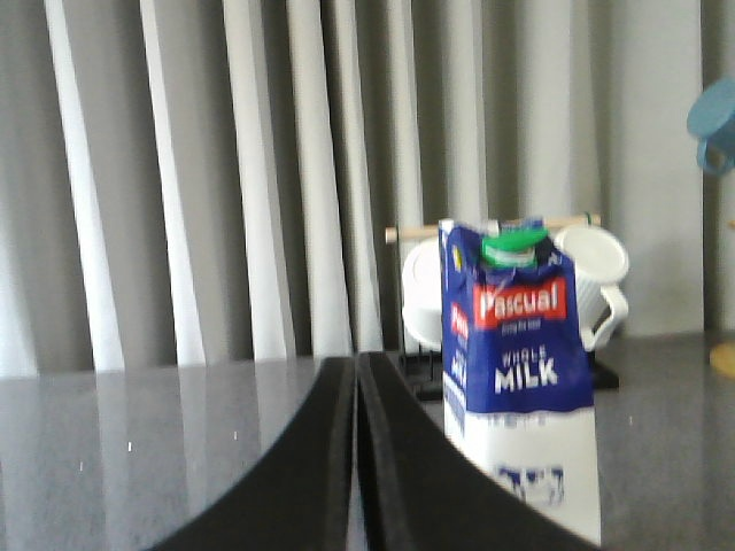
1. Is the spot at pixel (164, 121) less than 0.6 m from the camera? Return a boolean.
False
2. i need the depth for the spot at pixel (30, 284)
About 0.796 m from the camera.
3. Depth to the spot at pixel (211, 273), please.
It's about 0.791 m away.
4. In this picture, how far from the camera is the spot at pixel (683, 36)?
Its depth is about 0.736 m.
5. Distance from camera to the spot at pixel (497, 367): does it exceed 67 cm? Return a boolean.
False
